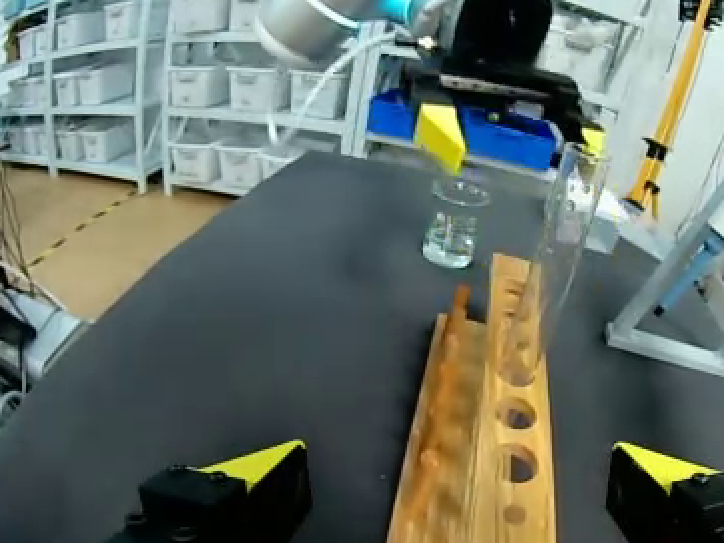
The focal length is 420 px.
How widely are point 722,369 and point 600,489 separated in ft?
0.822

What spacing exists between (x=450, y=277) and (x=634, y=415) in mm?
240

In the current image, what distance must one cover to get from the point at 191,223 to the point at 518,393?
2204 millimetres

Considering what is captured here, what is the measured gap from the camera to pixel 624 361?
0.346m

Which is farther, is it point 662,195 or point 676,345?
point 662,195

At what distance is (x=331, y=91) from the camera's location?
1925 mm

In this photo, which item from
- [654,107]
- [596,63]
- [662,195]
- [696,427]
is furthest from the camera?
[662,195]

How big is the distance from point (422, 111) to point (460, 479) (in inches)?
8.60

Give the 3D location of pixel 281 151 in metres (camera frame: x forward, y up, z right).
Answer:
(2.163, 0.630, -0.443)

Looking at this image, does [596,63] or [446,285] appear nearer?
[446,285]

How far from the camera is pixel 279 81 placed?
78.76 inches

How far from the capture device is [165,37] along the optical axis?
2.160m

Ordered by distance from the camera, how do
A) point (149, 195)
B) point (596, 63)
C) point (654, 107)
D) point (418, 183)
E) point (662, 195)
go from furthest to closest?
point (149, 195) > point (662, 195) > point (654, 107) > point (596, 63) > point (418, 183)

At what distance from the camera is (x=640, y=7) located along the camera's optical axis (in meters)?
1.272

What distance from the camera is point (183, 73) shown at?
198.6 cm

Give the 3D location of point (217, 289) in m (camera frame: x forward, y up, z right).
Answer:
(0.399, -0.015, -0.143)

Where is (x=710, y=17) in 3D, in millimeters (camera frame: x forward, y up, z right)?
(1077, 1143, 1354)

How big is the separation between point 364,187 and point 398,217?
0.117m

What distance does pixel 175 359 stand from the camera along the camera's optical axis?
1.037 ft

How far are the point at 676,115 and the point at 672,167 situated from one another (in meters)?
0.754

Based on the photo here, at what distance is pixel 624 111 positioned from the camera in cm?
151.9

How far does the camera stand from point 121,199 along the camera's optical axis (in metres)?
2.360

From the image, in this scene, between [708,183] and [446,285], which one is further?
[708,183]
